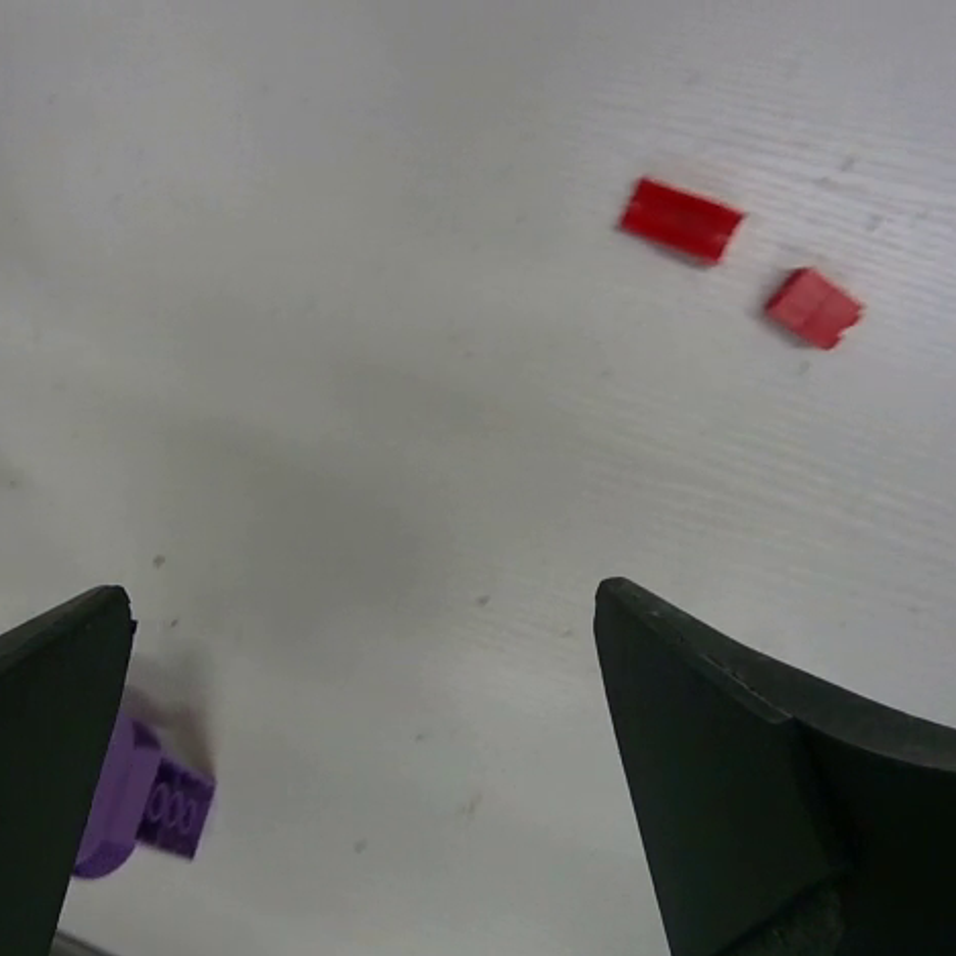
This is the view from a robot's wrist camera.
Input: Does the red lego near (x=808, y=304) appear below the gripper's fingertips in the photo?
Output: No
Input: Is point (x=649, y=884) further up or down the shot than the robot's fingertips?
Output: Down
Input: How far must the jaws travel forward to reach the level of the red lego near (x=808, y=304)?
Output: Around 0.11 metres
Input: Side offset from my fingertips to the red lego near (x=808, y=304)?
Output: Right: 0.13 metres
